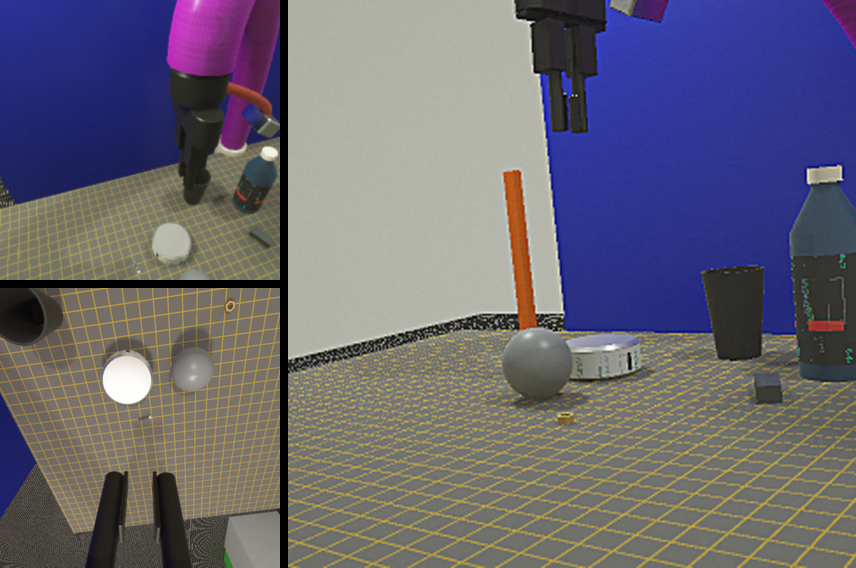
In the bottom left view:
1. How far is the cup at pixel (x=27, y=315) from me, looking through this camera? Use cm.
27.5
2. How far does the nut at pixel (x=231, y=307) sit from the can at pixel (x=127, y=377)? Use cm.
18.9
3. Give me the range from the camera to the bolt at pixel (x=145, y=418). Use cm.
38.0
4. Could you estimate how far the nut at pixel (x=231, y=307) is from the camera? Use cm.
29.3
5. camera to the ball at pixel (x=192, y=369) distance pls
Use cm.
27.6
